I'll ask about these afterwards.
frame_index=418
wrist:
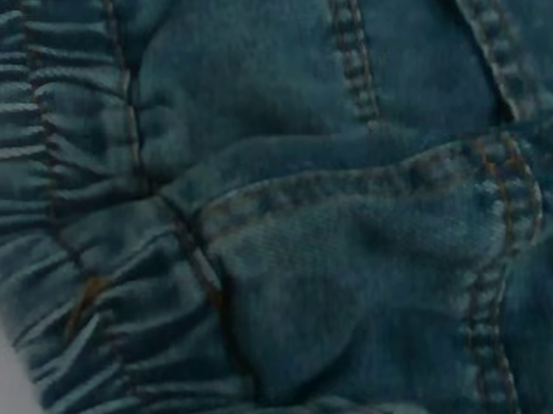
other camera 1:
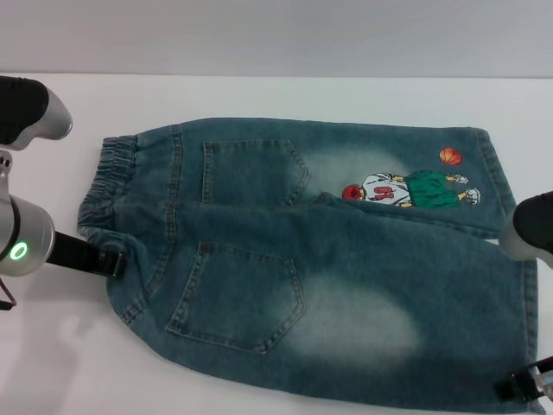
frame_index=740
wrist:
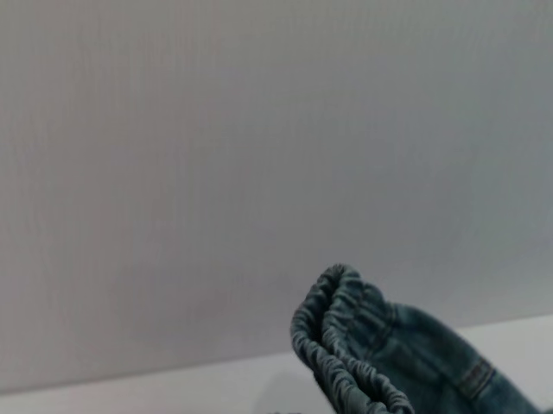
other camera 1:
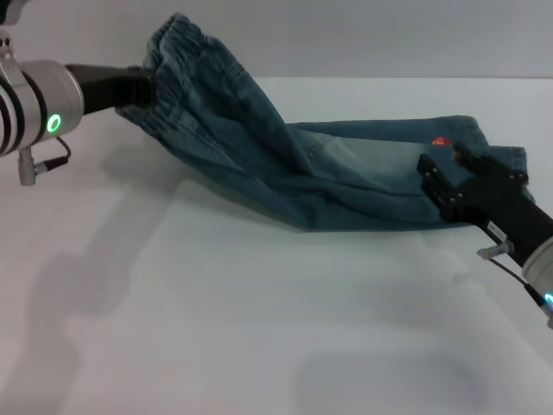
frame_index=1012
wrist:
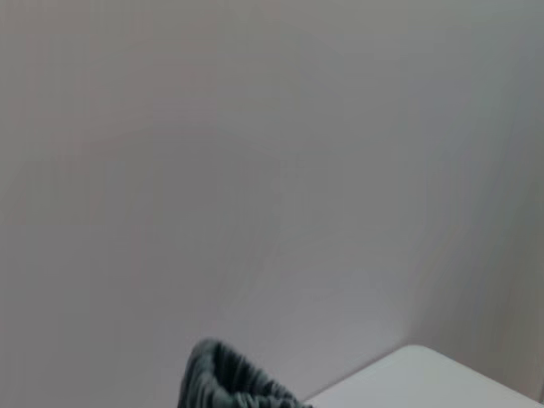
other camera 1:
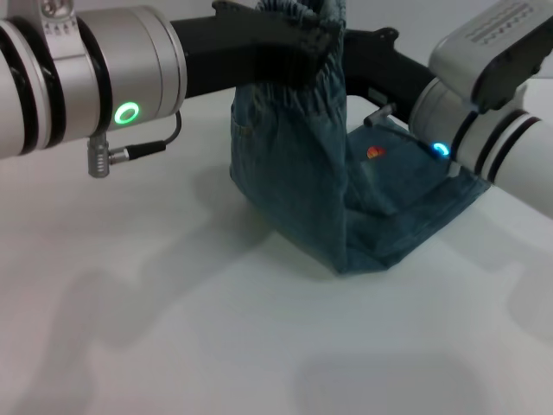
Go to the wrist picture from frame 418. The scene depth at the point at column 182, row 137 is 10.5 inches.
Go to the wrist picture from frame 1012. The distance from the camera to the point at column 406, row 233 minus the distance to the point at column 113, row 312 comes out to 10.4 inches.
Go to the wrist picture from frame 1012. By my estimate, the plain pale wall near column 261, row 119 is 19.3 inches from the camera.
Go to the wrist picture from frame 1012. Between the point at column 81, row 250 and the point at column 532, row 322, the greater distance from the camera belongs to the point at column 532, row 322.
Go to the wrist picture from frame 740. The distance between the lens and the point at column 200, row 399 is 15.5 inches.
